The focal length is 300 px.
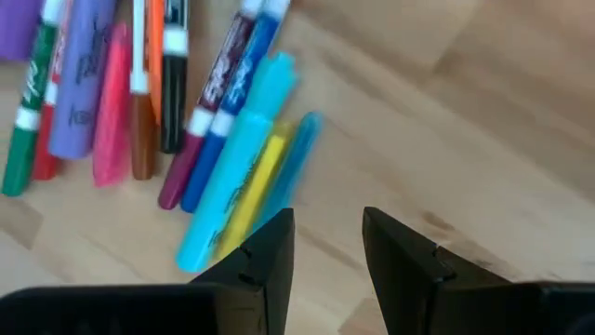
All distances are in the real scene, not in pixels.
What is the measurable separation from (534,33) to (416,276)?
0.13 metres

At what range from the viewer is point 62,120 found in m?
0.16

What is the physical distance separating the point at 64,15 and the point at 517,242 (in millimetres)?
255

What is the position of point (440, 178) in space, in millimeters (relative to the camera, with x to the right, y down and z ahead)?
(67, 5, 148)

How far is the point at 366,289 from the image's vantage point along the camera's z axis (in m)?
0.17

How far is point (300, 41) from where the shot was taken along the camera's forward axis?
145 millimetres

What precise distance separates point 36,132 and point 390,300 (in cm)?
20.6

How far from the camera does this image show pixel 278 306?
74 mm

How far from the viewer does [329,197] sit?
6.37 inches

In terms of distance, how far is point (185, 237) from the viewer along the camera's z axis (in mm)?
171

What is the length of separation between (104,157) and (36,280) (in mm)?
138

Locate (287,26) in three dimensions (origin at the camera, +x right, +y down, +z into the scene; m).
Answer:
(-0.007, -0.068, 0.145)

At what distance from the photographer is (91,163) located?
185 mm

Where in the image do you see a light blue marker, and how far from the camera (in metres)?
[236,163], 0.152 metres

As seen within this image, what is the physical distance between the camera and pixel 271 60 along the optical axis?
142 millimetres

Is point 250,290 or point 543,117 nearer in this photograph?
point 250,290

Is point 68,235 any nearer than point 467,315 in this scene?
No

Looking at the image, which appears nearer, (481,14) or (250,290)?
(250,290)
